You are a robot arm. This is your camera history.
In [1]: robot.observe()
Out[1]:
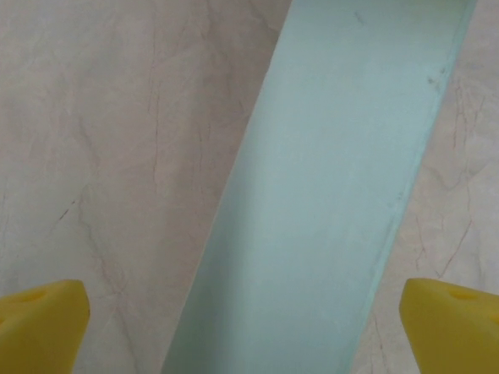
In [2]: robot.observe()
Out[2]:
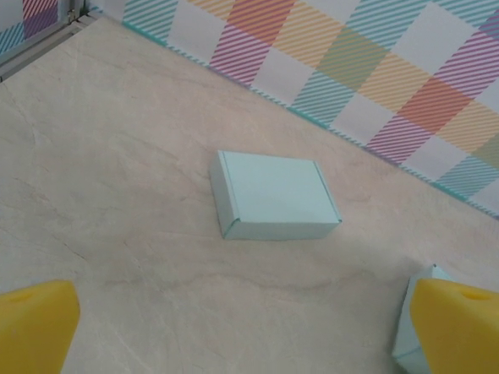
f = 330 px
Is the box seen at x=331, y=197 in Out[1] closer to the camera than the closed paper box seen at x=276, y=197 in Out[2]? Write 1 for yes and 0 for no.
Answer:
1
